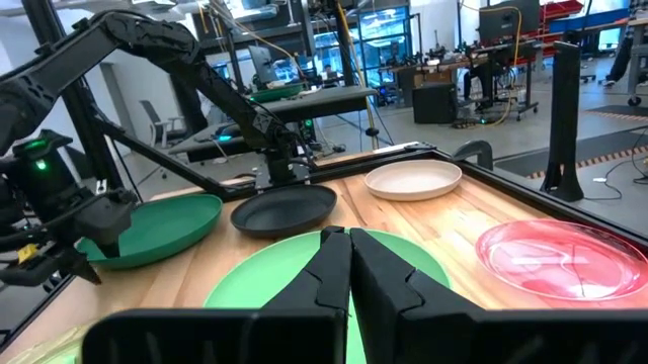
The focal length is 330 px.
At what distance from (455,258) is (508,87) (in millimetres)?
4930

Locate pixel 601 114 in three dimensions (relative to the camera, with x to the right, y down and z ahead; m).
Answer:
(3.143, -0.782, 3.669)

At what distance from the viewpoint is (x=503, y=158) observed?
311.6cm

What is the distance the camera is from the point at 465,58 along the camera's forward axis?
174.73 inches

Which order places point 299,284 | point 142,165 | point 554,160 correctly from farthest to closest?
point 142,165
point 554,160
point 299,284

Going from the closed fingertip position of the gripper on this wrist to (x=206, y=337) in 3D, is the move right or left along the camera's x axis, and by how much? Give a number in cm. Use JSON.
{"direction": "left", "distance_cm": 2.3}

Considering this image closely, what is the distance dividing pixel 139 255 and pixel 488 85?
15.822ft

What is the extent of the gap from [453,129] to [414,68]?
1294 mm

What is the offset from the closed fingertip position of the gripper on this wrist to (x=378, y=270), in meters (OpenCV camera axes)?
(0.002, 0.001, -0.034)

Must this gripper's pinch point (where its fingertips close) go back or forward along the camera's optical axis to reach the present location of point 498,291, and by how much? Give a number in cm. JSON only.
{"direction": "forward", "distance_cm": 25.0}

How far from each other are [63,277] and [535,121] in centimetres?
474.2

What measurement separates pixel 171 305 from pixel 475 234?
42.4cm

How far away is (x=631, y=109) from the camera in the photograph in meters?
3.66

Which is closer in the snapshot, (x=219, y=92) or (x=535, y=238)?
(x=535, y=238)

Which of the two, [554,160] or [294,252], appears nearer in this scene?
[294,252]

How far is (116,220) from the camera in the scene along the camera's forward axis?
16.69 inches

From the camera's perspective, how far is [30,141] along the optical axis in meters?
0.38

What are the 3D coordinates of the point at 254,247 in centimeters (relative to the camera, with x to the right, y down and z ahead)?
(-11.3, 10.3, 53.3)

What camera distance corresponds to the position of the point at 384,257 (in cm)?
8.2

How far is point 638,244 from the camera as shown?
1.183 feet

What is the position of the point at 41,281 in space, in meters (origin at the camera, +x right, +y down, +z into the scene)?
(-0.338, 0.117, 0.387)

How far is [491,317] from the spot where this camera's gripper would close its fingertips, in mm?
74

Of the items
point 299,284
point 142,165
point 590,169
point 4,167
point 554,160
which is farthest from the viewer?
point 142,165

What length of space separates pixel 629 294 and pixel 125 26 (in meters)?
0.68

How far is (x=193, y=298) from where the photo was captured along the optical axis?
42.9cm

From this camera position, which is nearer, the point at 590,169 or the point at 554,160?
the point at 554,160

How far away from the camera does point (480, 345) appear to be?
0.04 m
